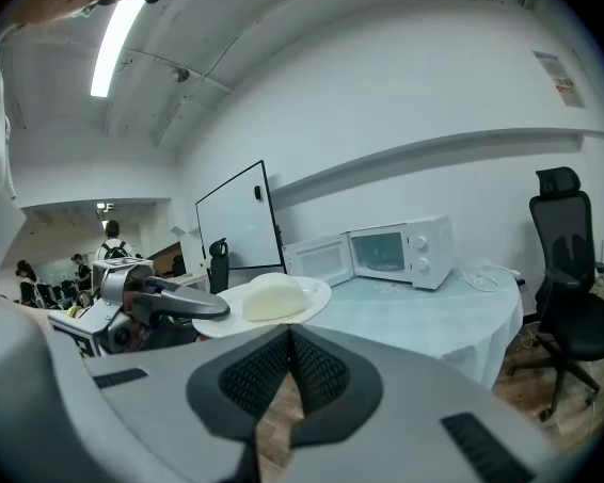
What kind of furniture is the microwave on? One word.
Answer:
Table
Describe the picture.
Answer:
A gripper is in the foreground of a white-walled room, with another robotic gripper holding a white plate with a pale domed item on it, near a microwave on a covered table, with a whiteboard, office chairs and people further back.
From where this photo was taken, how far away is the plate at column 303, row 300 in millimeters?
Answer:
about 187 mm
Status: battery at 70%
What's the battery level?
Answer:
It's at 70%.
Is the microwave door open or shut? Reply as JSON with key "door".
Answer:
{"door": "open"}
